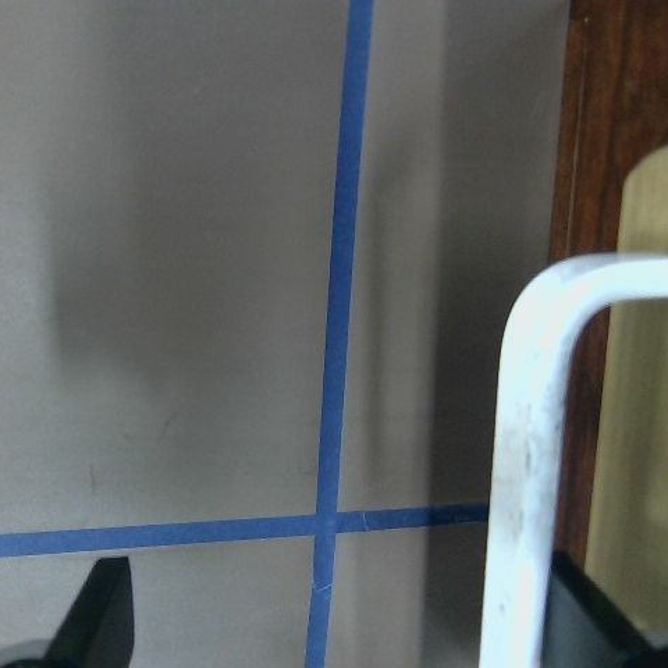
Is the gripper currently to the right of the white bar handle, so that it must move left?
No
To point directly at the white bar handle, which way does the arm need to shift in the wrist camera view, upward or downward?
Up
